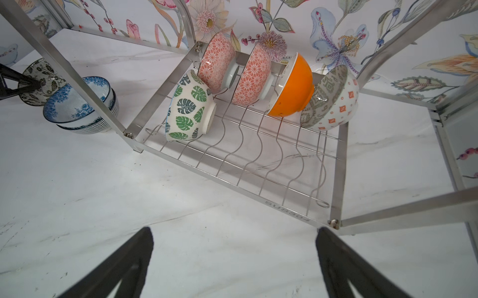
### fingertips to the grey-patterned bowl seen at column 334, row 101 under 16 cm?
no

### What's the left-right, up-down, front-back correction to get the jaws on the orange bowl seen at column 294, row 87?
9.6 cm to the right, 4.3 cm up, 21.8 cm forward

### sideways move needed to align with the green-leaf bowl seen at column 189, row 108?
6.6 cm to the left

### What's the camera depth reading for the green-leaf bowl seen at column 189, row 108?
approximately 24.4 cm

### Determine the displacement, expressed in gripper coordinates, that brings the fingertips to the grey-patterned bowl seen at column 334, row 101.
15.4 cm to the right, 2.7 cm up, 19.7 cm forward

